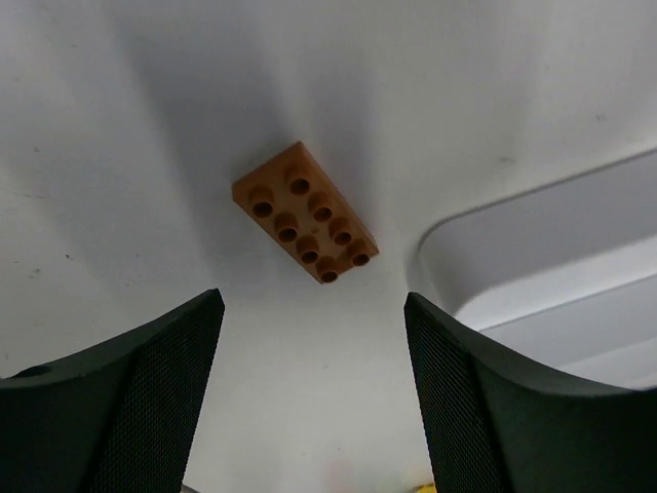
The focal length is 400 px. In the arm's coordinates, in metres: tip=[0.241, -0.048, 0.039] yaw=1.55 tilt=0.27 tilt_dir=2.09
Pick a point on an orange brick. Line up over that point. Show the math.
Orange brick: at (305, 213)
Spot straight below the gripper: (301, 258)
Offset right in the image ≈ 0.004 m
Offset up in the image ≈ 0.020 m
Image right, in the arm's axes = (cos(yaw), sin(yaw)) = (cos(1.55), sin(1.55)) = (0.021, 1.000)
Image up, in the arm's axes = (-sin(yaw), cos(yaw)) = (-1.000, 0.021)
Move = offset right * image right + offset up * image up = 0.004 * (0.021, 1.000) + 0.020 * (-1.000, 0.021) = (-0.020, 0.004) m
Goal = tip + move = (0.241, -0.048) + (-0.020, 0.004) = (0.221, -0.044) m
Length of the move = sqrt((-0.020)^2 + 0.004^2) = 0.02040 m
Lined up before the move (within 0.02 m)? 0.02040 >= 0.02, so no
